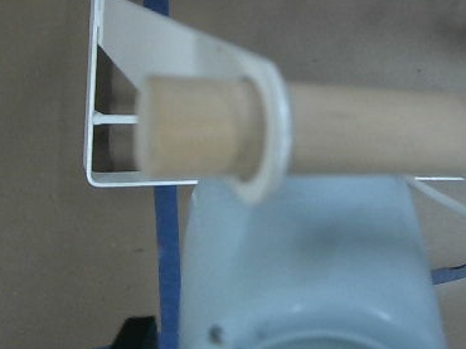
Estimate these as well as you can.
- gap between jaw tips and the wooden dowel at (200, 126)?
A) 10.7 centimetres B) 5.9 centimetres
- A
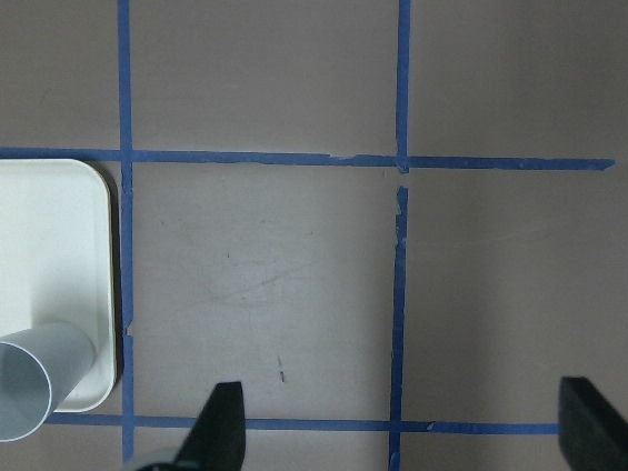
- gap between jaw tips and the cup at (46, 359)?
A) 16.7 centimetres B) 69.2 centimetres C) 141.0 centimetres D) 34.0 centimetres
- D
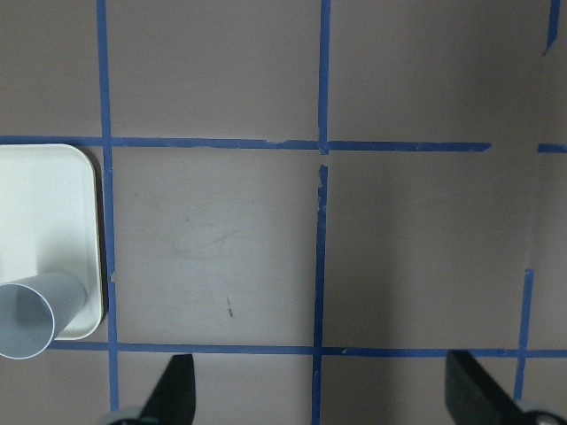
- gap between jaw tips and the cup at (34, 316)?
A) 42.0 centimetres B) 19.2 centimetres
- A
